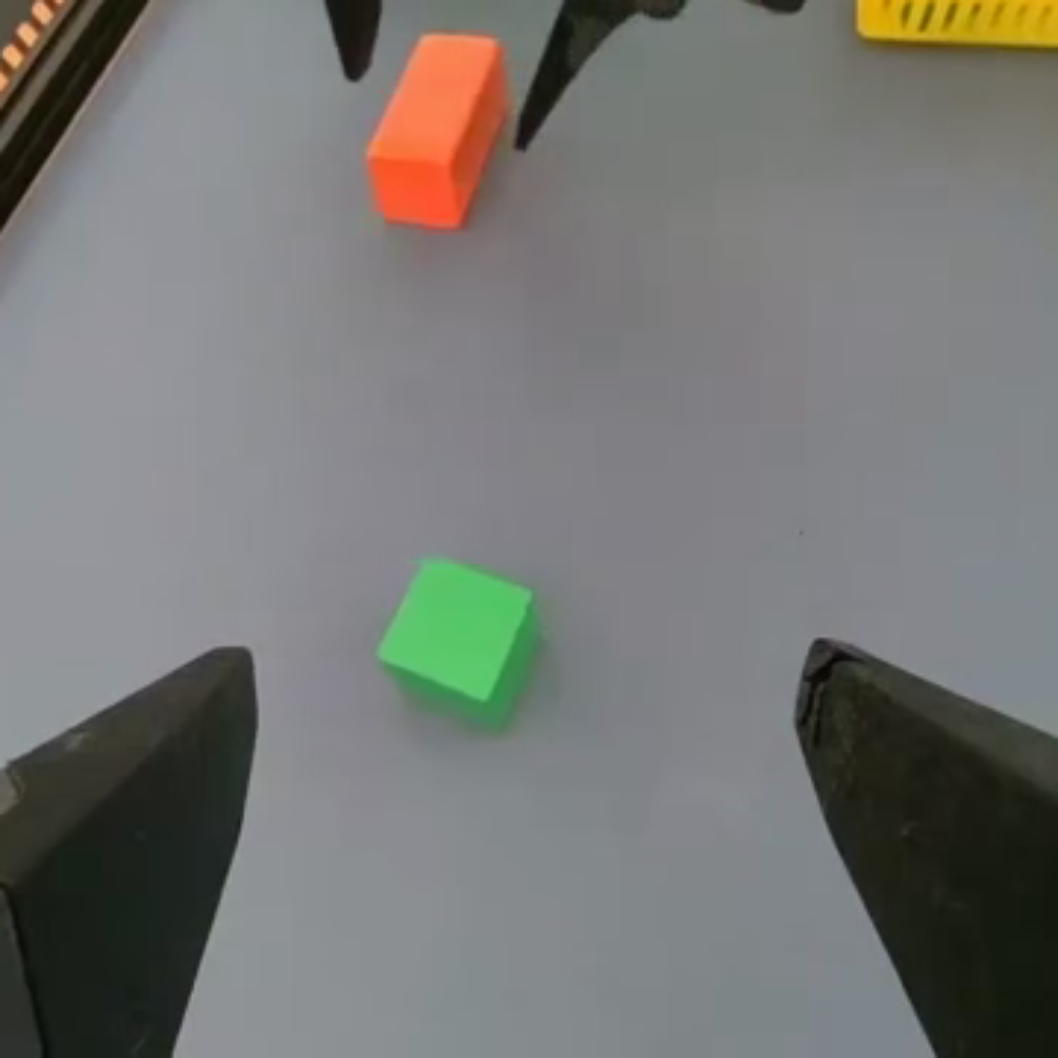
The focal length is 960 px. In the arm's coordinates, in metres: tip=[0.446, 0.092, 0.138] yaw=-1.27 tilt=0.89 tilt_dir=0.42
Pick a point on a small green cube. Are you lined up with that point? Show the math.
Small green cube: at (456, 636)
Spot straight below the gripper: (567, 908)
Error right in the picture ≈ -0.021 m
Error up in the picture ≈ 0.058 m
Picture right, in the arm's axes = (cos(yaw), sin(yaw)) = (cos(-1.27), sin(-1.27)) = (0.296, -0.955)
Picture up, in the arm's axes = (-sin(yaw), cos(yaw)) = (0.955, 0.296)
Move = error right × picture right + error up × picture up = -0.021 × (0.296, -0.955) + 0.058 × (0.955, 0.296) = (0.049, 0.037) m
Target = tip + move = (0.446, 0.092) + (0.049, 0.037) = (0.495, 0.129) m
Length of the move = √(0.049² + 0.037²) = 0.061 m
Lined up (within 0.02 m)? 0.061 ≥ 0.02, so no
